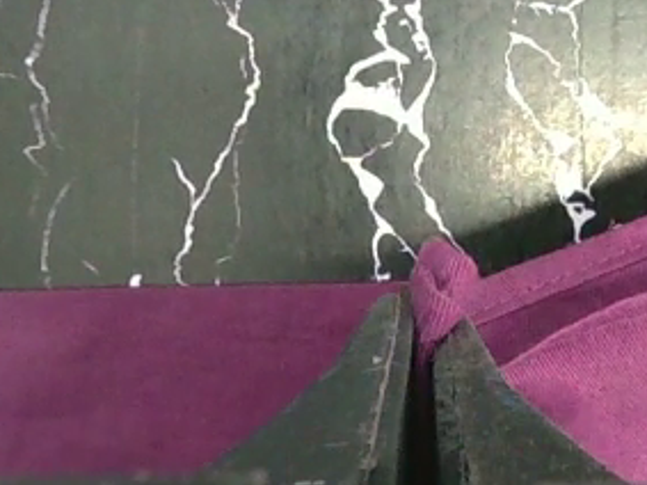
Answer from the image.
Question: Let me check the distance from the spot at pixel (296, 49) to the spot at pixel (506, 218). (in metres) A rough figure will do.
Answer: About 0.07 m.

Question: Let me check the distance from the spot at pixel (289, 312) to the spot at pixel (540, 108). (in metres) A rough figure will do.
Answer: About 0.08 m.

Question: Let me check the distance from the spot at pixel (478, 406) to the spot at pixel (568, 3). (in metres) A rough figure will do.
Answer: About 0.16 m.

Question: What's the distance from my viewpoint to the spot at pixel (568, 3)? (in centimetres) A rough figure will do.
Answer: About 22 cm.

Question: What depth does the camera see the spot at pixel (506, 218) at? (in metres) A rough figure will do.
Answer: About 0.23 m.

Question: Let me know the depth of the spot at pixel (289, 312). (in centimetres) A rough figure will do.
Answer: About 24 cm.

